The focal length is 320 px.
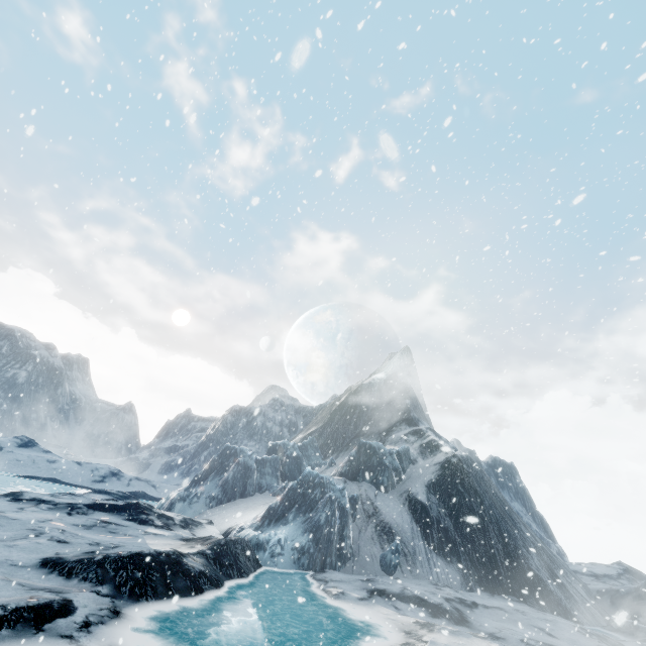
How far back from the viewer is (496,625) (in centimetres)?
1566

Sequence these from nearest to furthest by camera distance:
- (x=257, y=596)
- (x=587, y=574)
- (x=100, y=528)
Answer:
1. (x=257, y=596)
2. (x=100, y=528)
3. (x=587, y=574)

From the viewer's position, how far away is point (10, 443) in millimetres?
45906

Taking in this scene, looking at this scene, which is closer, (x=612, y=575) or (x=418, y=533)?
(x=418, y=533)

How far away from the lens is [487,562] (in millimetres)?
23984

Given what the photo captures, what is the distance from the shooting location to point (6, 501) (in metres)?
19.1

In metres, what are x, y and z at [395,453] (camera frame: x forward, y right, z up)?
(34.59, 7.73, -14.00)

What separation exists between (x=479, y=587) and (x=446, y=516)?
5127 millimetres

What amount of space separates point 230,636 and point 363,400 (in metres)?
44.9

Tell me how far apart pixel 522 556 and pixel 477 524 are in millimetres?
3465

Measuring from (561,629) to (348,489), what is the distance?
16.0m

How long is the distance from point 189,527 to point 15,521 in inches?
430

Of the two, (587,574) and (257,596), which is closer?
(257,596)

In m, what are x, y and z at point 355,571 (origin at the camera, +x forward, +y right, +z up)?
(21.09, 2.14, -16.25)

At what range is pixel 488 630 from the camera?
14.4 meters

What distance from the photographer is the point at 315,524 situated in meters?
22.5

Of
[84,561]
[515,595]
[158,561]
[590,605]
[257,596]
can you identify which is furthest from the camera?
[590,605]

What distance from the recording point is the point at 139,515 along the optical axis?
68.2 ft

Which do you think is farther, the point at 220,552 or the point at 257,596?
the point at 220,552

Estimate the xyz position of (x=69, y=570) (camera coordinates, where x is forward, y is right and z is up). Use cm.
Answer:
(1047, -823, -803)

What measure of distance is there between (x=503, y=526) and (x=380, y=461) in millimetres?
11133

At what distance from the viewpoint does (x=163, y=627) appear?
9117 mm

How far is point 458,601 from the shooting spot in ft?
58.0
